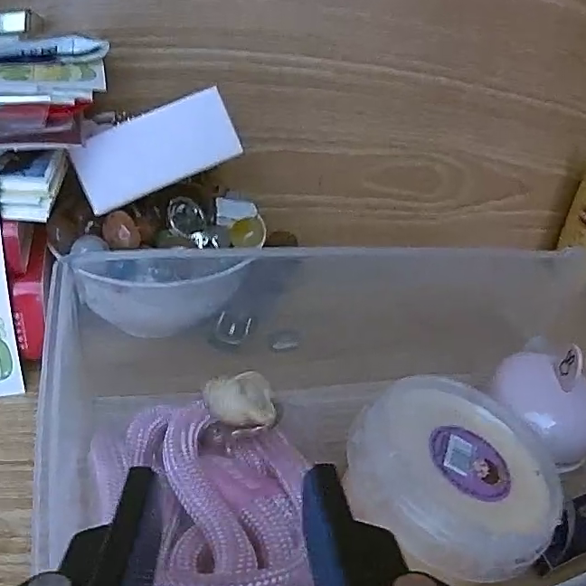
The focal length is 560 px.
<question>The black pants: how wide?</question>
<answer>No black pants in this image.</answer>
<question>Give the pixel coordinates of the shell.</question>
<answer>[240, 398]</answer>
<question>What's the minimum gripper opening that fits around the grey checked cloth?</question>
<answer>No grey checked cloth in this image.</answer>
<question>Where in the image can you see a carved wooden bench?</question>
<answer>Carved wooden bench not found.</answer>
